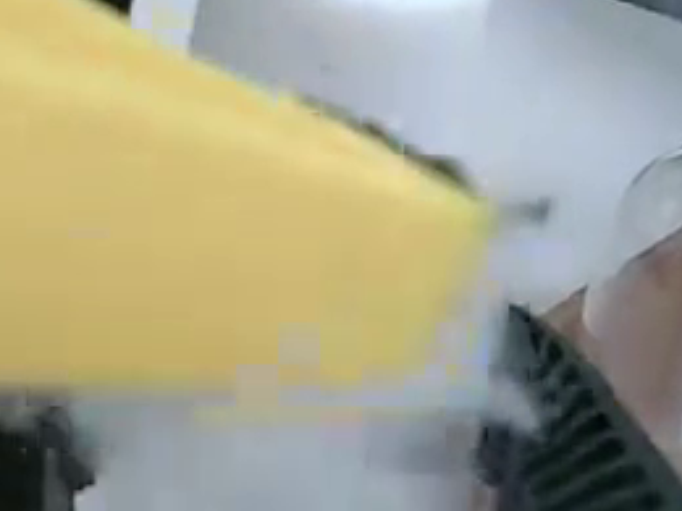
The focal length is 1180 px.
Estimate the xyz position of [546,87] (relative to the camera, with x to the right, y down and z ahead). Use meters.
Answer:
(0.080, -0.066, 0.461)

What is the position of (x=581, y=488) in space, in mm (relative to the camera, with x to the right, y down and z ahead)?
(21, 20, 104)

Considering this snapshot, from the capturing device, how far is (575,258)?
0.36m

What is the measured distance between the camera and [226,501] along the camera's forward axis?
122 mm

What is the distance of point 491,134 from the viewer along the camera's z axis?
423 mm

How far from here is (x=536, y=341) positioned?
0.12m

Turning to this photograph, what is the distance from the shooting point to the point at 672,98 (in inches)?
18.28

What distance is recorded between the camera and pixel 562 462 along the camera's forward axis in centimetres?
10.8

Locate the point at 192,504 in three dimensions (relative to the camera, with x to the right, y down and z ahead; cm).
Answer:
(-1.5, 2.5, 12.2)

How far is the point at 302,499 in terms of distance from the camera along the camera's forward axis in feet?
0.40

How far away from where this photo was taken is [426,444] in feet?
0.38

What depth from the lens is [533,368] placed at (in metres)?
0.12
